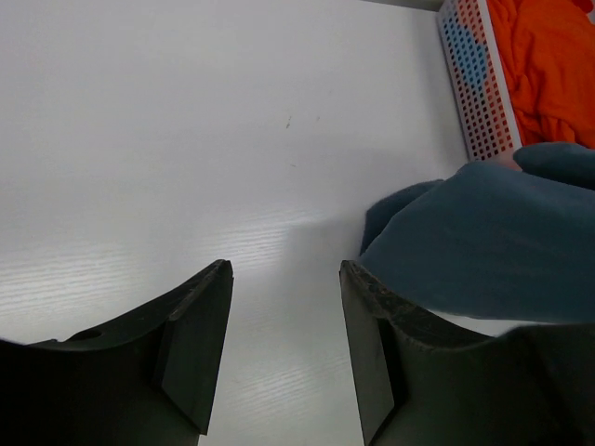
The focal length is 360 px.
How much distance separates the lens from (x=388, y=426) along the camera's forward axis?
74mm

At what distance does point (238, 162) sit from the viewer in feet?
1.36

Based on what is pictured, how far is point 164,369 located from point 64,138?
35.9 cm

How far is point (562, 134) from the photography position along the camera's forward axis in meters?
0.45

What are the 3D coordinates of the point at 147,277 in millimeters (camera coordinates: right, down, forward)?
(-151, 49, 358)

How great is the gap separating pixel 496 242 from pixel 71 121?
1.317ft

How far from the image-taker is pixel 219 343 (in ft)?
0.40

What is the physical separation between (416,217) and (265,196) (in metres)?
0.18

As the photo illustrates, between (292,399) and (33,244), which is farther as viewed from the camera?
(292,399)

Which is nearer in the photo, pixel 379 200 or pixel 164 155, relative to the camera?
pixel 164 155

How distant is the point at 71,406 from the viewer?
1.96 inches

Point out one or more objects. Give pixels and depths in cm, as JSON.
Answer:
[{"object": "tub", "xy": [472, 93], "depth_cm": 52.0}, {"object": "blue shirt", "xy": [493, 251], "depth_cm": 28.6}]

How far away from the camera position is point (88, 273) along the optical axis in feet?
1.11

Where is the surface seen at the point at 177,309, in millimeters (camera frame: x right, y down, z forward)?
(-31, 21, 92)

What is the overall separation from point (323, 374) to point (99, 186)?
0.31m

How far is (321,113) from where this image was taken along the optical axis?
0.47 meters

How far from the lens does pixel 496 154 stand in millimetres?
493
